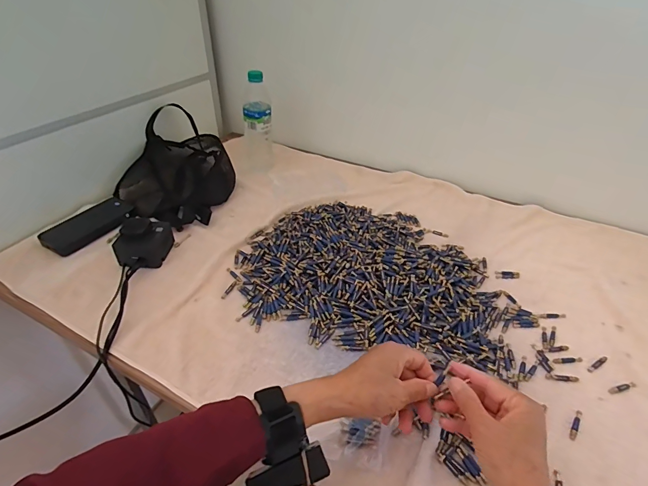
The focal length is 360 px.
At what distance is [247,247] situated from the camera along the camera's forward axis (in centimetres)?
65.6

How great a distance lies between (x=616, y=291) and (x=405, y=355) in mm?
458

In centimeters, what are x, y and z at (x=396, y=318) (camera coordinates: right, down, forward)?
(10.6, 11.0, 52.1)

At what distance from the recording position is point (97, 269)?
58.2cm

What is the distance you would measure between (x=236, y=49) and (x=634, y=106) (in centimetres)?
92.2

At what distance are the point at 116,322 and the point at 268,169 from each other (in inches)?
20.22

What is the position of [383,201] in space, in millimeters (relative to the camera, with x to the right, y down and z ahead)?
(130, -91, 787)

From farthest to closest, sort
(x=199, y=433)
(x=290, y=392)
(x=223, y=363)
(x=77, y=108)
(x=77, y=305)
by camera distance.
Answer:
(x=77, y=108)
(x=77, y=305)
(x=223, y=363)
(x=290, y=392)
(x=199, y=433)

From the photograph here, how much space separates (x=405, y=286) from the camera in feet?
1.86

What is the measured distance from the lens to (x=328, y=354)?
19.19 inches

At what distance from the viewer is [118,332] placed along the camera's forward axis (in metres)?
0.49

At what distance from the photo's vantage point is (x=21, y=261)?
60.2 cm

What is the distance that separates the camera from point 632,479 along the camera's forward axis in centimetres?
37.9

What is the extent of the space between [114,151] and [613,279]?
967 millimetres

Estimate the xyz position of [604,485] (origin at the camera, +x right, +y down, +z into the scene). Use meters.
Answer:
(0.294, 0.254, 0.376)

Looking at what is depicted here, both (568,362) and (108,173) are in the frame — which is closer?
(568,362)

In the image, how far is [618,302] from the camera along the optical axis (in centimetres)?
57.1

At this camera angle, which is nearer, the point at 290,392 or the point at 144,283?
the point at 290,392

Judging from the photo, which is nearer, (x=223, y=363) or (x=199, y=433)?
(x=199, y=433)

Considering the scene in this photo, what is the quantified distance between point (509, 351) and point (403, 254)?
0.21m

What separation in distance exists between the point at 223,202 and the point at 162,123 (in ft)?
0.83

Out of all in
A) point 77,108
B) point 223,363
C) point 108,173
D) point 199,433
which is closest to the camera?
point 199,433

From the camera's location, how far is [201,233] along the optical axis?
68.8 cm
